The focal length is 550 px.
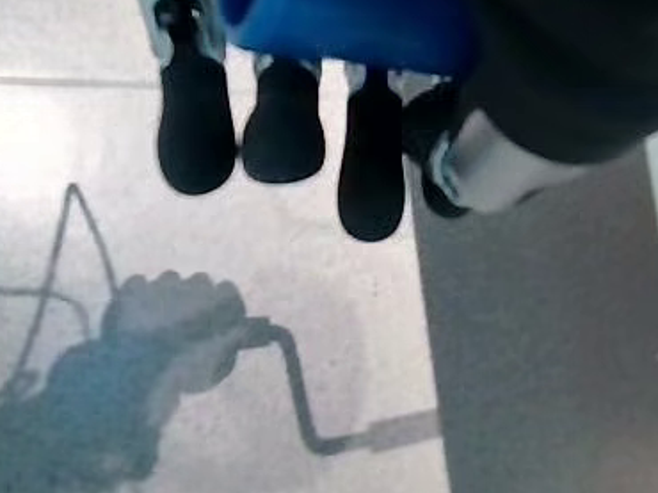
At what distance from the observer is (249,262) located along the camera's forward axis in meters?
0.422

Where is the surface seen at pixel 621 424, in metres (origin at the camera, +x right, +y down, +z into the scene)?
(0.294, 0.179, 0.545)

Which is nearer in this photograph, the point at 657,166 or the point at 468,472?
the point at 657,166

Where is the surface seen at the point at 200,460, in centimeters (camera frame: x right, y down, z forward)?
(-8.8, 14.6, 38.5)

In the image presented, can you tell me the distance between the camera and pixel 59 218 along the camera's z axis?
375mm

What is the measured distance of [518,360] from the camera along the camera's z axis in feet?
1.666

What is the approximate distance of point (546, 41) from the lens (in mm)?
67

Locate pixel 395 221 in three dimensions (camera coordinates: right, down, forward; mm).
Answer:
(16, -6, 133)

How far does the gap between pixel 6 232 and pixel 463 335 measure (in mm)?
357

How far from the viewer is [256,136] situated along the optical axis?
134 mm

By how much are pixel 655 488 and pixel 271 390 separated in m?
0.421

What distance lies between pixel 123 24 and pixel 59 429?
0.282m

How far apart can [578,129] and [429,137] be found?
4.9cm

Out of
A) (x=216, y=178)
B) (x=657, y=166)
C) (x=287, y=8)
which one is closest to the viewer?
(x=287, y=8)

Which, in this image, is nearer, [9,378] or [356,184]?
[356,184]

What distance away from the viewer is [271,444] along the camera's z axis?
405mm

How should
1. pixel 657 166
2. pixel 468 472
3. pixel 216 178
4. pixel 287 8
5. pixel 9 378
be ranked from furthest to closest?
pixel 468 472 > pixel 657 166 > pixel 9 378 > pixel 216 178 > pixel 287 8

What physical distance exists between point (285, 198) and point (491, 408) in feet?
0.851

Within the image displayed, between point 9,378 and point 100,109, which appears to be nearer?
point 9,378

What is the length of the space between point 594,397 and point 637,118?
0.540 meters

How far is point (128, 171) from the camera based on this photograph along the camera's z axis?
15.65 inches

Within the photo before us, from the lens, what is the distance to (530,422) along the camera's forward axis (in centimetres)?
50.1

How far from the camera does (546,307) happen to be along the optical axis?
1.742 ft
